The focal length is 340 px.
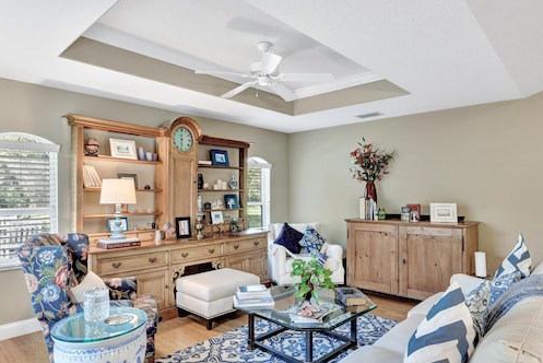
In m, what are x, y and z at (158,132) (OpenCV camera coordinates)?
(-1.38, -0.59, 4.15)

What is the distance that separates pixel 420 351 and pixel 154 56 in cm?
329

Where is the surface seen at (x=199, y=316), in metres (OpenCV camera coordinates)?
(-0.76, 1.41, 3.51)

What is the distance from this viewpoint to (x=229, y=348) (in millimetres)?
2959

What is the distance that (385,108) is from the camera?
459cm

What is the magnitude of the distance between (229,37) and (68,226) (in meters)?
2.56

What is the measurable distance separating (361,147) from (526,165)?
2053mm

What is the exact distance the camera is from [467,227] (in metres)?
3.98

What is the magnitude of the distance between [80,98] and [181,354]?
2.86 metres

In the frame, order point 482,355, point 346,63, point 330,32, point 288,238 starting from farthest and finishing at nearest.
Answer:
point 288,238
point 346,63
point 330,32
point 482,355

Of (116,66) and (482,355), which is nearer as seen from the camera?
(482,355)

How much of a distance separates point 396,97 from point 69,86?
359 centimetres

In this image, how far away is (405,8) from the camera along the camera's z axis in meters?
2.15

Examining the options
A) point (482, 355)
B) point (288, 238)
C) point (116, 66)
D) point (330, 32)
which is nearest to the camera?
point (482, 355)

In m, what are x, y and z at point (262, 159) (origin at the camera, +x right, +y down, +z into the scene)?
(-0.16, -0.38, 5.92)

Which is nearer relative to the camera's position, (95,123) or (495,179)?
(95,123)

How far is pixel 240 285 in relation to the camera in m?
3.61

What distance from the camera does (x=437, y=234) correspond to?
164 inches

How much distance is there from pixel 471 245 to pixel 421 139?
1555 millimetres

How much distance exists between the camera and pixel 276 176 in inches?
242

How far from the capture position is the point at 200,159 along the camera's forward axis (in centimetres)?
489

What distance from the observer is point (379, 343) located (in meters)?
2.12
